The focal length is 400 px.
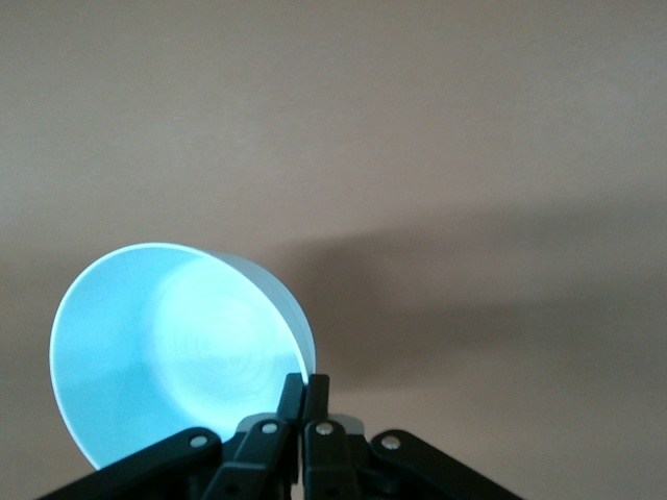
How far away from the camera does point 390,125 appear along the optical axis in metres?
0.279

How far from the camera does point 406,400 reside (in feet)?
1.025

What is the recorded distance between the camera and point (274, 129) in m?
0.288

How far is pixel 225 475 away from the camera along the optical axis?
89mm

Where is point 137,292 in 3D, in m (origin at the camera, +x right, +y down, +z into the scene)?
(-0.091, 0.019, 0.184)

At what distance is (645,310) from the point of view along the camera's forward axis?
10.95 inches

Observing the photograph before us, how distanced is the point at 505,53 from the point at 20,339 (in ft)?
1.444

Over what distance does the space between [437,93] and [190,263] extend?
7.69 inches

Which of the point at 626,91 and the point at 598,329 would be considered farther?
the point at 598,329

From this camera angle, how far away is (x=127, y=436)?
0.174 metres

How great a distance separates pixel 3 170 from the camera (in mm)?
316

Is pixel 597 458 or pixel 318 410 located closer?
pixel 318 410

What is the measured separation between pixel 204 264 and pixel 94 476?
10.8 centimetres

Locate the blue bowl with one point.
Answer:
(171, 354)

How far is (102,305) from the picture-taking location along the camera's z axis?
0.571 ft

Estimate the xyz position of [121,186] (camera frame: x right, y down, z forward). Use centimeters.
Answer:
(-16.5, -5.0, 30.8)

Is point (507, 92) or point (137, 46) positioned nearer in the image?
point (507, 92)

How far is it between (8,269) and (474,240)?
1.223 feet
